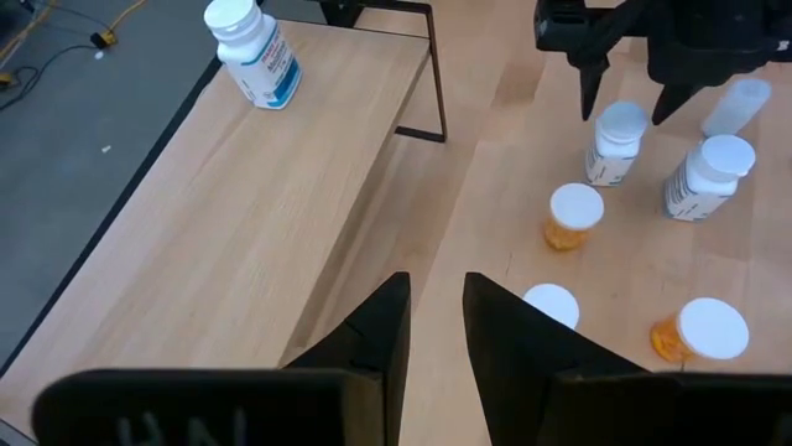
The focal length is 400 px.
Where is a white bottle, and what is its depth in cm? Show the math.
Location: (254, 51)
Opposite edges: (226, 65), (282, 36)
Size in the image = √((282 - 226)² + (65 - 36)²) = 63 px
Actual size ≈ 5.1 cm
Distance from the camera = focal length × actual size / size in the image = 400 × 5.1 / 63 = 32.4 cm
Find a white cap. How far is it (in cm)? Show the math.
Location: (713, 327)
Opposite edges: (712, 299), (712, 358)
Size in the image = 358 - 299 = 59 px
Actual size ≈ 4.5 cm
Distance from the camera = focal length × actual size / size in the image = 400 × 4.5 / 59 = 30.5 cm
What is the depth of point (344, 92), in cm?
35.0
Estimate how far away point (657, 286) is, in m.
0.38
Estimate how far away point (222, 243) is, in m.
0.30
